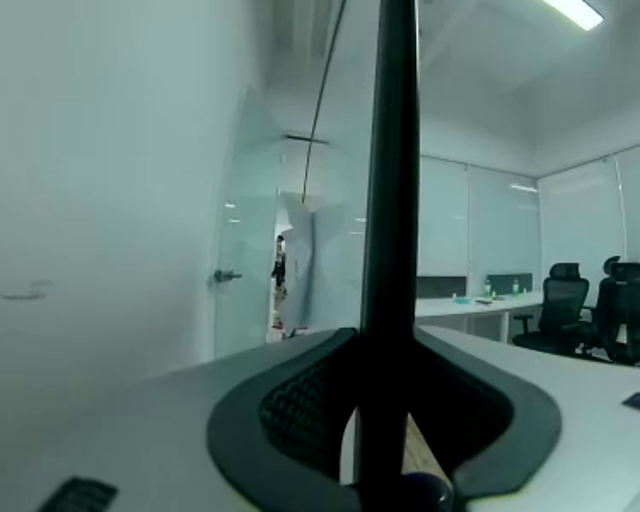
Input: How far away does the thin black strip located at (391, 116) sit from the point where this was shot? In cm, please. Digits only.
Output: 7.9
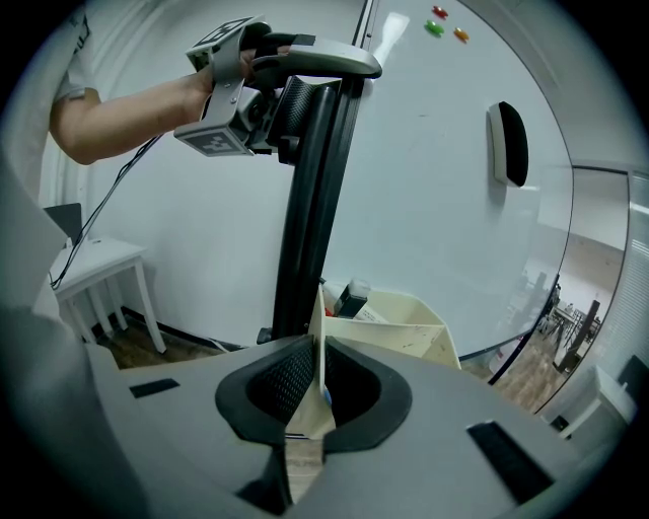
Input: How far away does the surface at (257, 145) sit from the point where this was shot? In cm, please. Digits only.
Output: 13.1
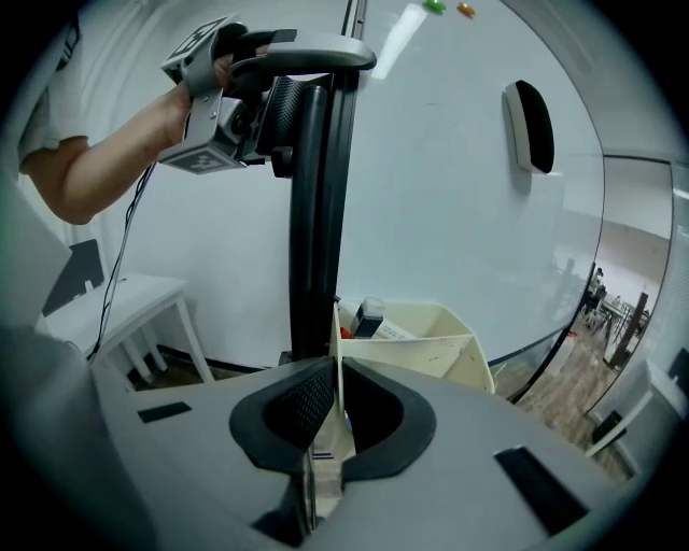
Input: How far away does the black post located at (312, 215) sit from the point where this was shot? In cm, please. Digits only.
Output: 10.8
